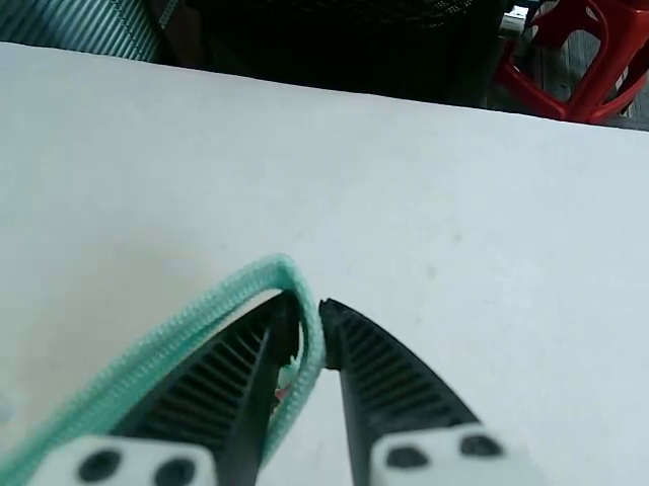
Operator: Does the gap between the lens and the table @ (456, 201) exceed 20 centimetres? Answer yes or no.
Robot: yes
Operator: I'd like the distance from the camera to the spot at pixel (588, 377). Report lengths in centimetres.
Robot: 27.8 centimetres
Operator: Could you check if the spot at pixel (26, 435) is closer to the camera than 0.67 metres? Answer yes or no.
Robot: yes
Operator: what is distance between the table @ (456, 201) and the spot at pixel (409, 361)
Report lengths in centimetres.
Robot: 22.0 centimetres
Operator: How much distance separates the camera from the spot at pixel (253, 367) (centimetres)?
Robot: 10.4 centimetres
